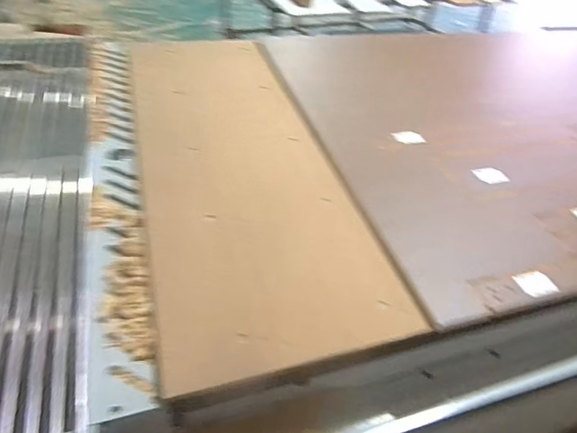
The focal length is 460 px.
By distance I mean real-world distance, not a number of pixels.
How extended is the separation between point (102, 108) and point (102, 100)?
0.05 meters

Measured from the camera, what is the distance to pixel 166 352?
683 mm

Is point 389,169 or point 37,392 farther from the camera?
point 389,169

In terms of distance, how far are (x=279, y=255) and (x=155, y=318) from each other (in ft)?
0.81

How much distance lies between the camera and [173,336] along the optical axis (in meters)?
0.70

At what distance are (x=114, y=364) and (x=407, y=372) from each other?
20.33 inches

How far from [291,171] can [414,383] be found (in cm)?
51.9

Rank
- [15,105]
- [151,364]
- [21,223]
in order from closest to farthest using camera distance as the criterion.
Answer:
[151,364] → [21,223] → [15,105]

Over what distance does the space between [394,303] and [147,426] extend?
0.47 m

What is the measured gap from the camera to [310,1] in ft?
8.67

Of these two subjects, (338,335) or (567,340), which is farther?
(567,340)

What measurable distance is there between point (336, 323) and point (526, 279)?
0.36m

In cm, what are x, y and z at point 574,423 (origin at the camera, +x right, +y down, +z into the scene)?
(96.7, 70.1, 147.2)

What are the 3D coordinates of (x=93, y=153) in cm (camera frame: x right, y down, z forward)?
(-43.9, -14.3, 106.5)

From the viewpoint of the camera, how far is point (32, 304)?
2.451 feet

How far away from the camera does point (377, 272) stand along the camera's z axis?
0.83 metres

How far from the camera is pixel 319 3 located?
2.62 meters

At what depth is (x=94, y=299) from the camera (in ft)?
2.51

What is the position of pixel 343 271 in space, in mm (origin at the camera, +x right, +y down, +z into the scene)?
(103, 102, 842)

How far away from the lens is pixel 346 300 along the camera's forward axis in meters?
0.78

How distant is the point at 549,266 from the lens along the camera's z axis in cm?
81.5

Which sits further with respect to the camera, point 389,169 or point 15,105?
point 15,105

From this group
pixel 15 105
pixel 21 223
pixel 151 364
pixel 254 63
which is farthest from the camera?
pixel 254 63
